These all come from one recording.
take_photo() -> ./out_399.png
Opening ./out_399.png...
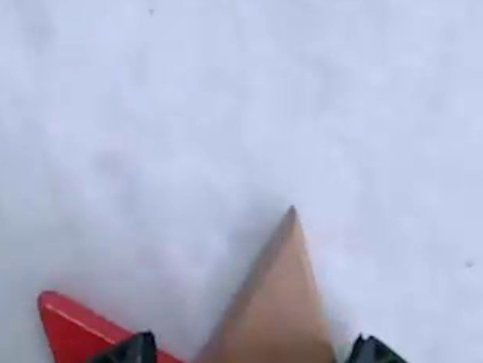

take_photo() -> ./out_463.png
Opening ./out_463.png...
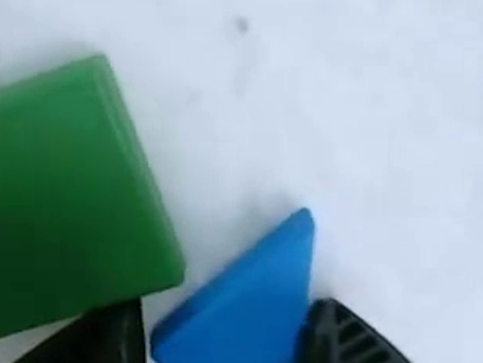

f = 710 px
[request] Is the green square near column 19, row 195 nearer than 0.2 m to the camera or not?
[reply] yes
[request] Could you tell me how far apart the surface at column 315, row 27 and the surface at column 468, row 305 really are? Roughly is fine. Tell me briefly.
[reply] About 0.05 m.
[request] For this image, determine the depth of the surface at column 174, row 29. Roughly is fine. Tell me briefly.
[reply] The surface at column 174, row 29 sits about 0.10 m away.
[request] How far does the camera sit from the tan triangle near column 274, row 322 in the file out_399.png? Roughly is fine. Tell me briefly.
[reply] Close to 0.12 m.
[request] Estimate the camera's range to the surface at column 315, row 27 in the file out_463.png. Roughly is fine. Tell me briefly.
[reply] 0.10 m from the camera.
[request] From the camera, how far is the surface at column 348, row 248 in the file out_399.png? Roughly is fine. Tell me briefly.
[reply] About 0.12 m.
